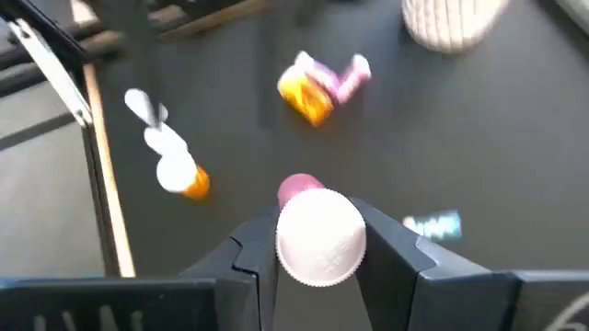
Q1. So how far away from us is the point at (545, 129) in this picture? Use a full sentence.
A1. From where the picture was taken, the point at (545, 129) is about 40.0 centimetres away.

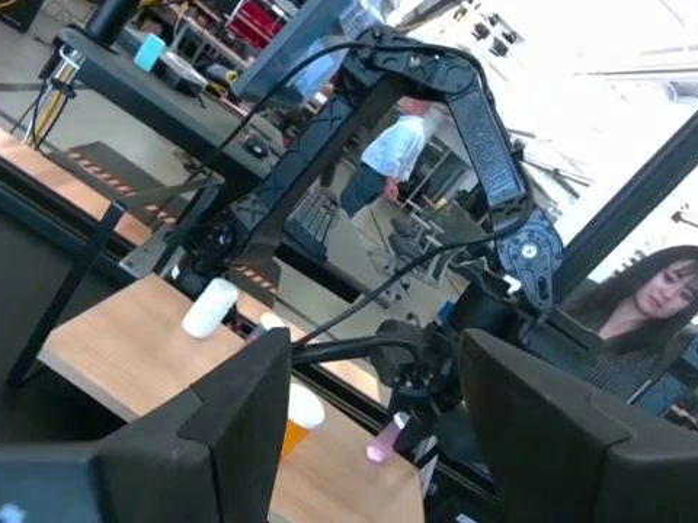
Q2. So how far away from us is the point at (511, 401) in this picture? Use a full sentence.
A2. From where the picture was taken, the point at (511, 401) is about 8.0 centimetres away.

